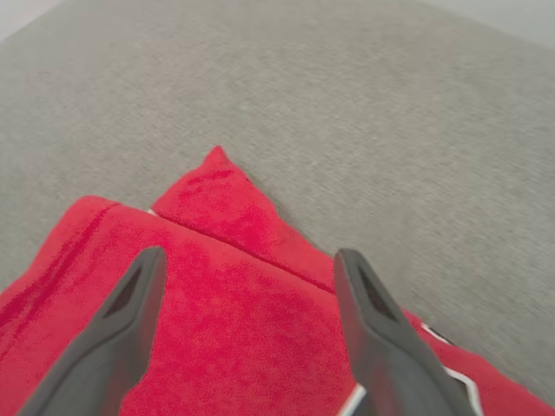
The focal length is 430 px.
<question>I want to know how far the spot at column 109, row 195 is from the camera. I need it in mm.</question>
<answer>286 millimetres.</answer>
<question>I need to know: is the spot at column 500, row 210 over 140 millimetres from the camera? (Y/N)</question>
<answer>Y.</answer>
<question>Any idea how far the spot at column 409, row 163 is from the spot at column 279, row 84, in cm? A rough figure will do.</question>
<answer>12 centimetres.</answer>
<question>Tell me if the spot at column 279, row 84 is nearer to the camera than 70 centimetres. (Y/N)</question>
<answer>Y.</answer>
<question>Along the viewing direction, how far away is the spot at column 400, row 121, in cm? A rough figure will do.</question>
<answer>29 centimetres.</answer>
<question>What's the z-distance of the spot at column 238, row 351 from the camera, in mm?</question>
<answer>181 millimetres.</answer>
